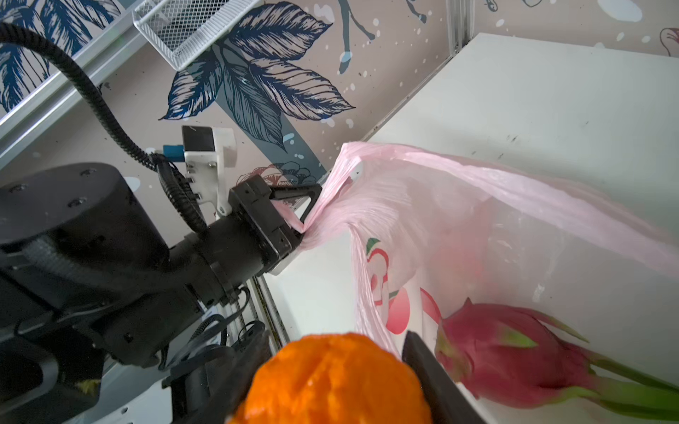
Camera-to-spot at 490,74 range? about 48.4 centimeters
which is deeper the spot at 127,403 or the spot at 67,45 the spot at 67,45
Checking: how far is the spot at 419,21 from my camera right now? about 53.6 centimeters
Okay, the spot at 233,246 versus the spot at 114,73: which one's closer to the camera? the spot at 233,246
How far does the spot at 231,120 lie from the point of view of this shot? about 44.3 centimeters
